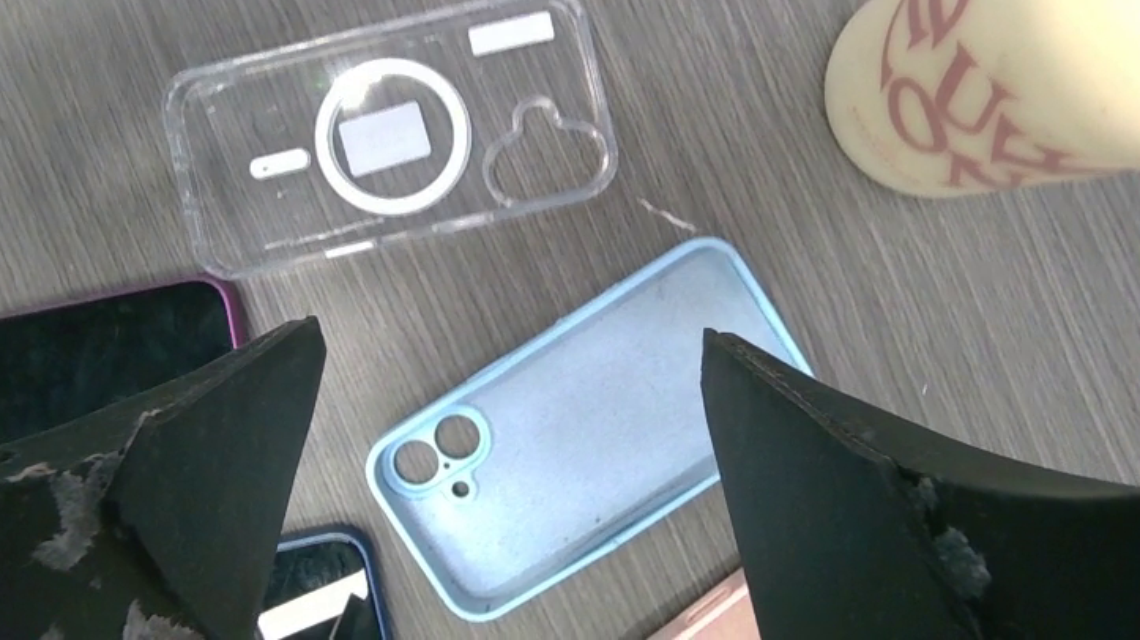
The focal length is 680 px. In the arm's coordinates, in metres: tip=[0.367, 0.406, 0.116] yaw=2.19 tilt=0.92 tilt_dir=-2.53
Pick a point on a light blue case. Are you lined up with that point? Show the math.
Light blue case: at (588, 462)
Going straight down, the gripper lands at: (507, 320)
Gap right in the image ~ 0.029 m
Gap up in the image ~ -0.050 m
Image right, in the arm's axes = (cos(yaw), sin(yaw)) = (cos(2.19), sin(2.19)) = (-0.580, 0.814)
Image up, in the arm's axes = (-sin(yaw), cos(yaw)) = (-0.814, -0.580)
Move = gap right * image right + gap up * image up = 0.029 * (-0.580, 0.814) + (-0.050) * (-0.814, -0.580) = (0.024, 0.053) m
Target = tip + move = (0.367, 0.406) + (0.024, 0.053) = (0.391, 0.459) m
Distance to move = sqrt(0.024**2 + 0.053**2) = 0.058 m
Lined up (within 0.02 m)? 0.058 >= 0.02, so no
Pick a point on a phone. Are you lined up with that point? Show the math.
Phone: at (324, 604)
Going straight down, the gripper lands at: (507, 320)
Gap right in the image ~ -0.065 m
Gap up in the image ~ -0.101 m
Image right, in the arm's axes = (cos(yaw), sin(yaw)) = (cos(2.19), sin(2.19)) = (-0.580, 0.814)
Image up, in the arm's axes = (-sin(yaw), cos(yaw)) = (-0.814, -0.580)
Move = gap right * image right + gap up * image up = -0.065 * (-0.580, 0.814) + (-0.101) * (-0.814, -0.580) = (0.120, 0.006) m
Target = tip + move = (0.367, 0.406) + (0.120, 0.006) = (0.487, 0.412) m
Distance to move = sqrt(0.120**2 + 0.006**2) = 0.120 m
Lined up (within 0.02 m)? 0.120 >= 0.02, so no
